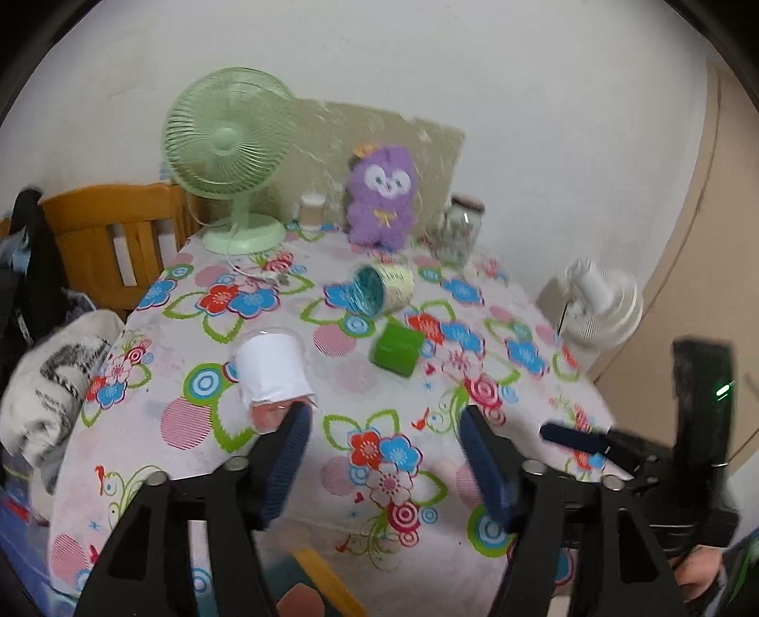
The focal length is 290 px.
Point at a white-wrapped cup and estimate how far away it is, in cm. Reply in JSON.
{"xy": [273, 373], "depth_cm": 22.2}
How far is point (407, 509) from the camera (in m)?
0.217
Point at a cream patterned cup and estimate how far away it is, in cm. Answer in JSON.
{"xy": [382, 294], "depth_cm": 37.9}
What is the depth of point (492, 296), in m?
0.538
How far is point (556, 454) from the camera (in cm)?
28.1
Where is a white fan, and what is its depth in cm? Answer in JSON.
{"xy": [600, 303], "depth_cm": 67.5}
